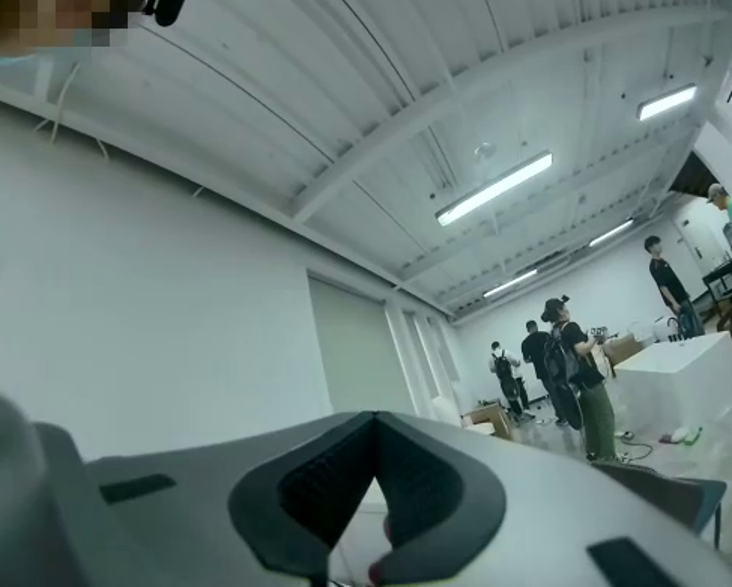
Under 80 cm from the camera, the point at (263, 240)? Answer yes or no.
No.
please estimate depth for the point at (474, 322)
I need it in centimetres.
436.5 cm or so.
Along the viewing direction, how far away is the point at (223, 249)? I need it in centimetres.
Looks like 131.5 cm.
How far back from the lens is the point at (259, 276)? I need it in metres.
Approximately 1.466 m.
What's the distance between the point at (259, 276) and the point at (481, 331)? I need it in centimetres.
I get 423.5 cm.
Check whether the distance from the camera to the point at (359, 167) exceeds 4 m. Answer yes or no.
No.
